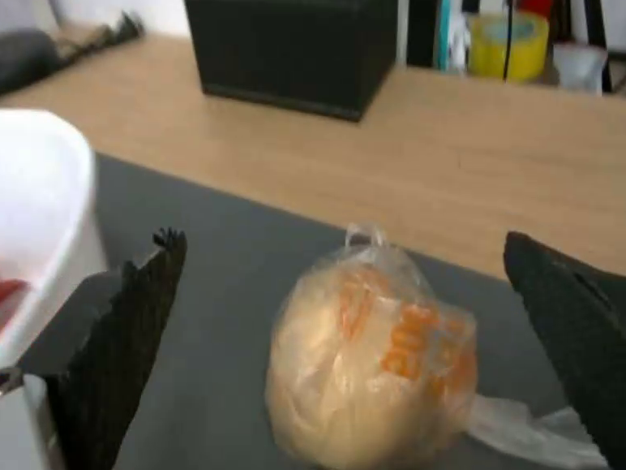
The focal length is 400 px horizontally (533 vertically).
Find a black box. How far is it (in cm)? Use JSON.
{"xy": [296, 33], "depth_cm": 36.7}
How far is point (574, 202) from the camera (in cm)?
27.7
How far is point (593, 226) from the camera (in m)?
0.26
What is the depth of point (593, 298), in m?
0.09
